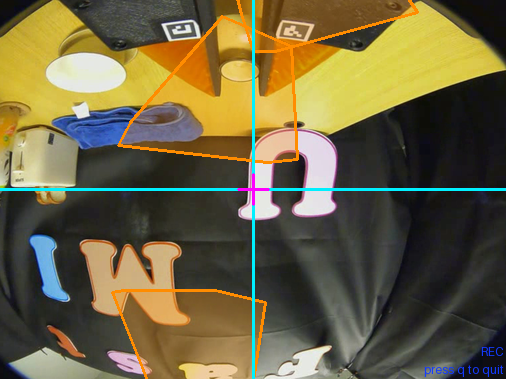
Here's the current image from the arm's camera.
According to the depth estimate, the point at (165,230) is 57.0cm from the camera.
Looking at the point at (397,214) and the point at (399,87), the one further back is the point at (397,214).
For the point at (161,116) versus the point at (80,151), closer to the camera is the point at (161,116).
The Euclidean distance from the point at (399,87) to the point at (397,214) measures 49.1cm.
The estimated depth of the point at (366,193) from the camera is 61.1cm.
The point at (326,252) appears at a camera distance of 65.4cm.
